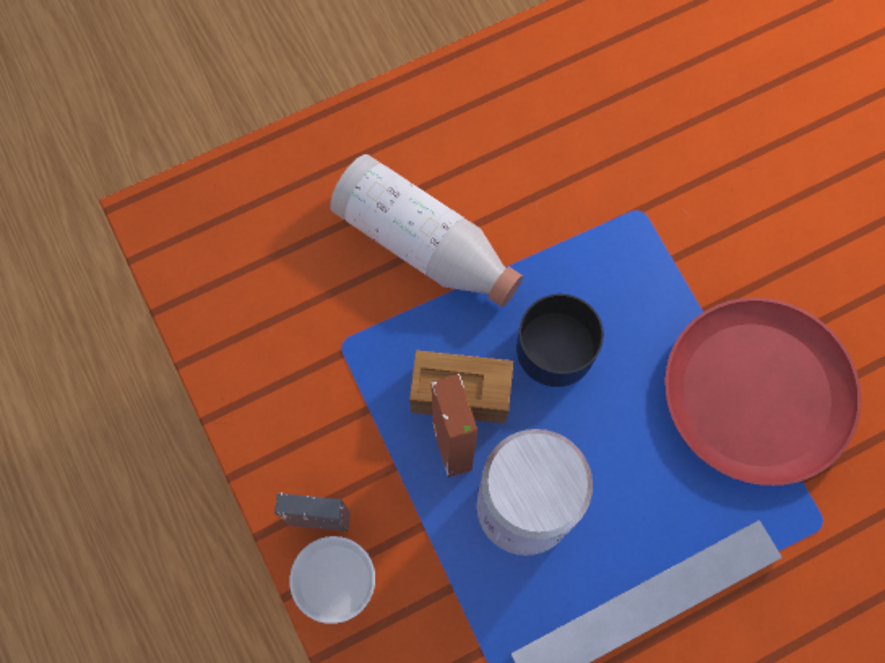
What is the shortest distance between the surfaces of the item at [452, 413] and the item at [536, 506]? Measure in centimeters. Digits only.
1.3
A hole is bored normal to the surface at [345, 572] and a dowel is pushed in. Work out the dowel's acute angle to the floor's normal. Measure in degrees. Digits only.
0
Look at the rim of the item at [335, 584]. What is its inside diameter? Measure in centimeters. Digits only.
6.0
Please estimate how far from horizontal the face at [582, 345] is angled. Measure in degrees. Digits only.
1
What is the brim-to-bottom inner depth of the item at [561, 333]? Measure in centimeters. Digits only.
3.7
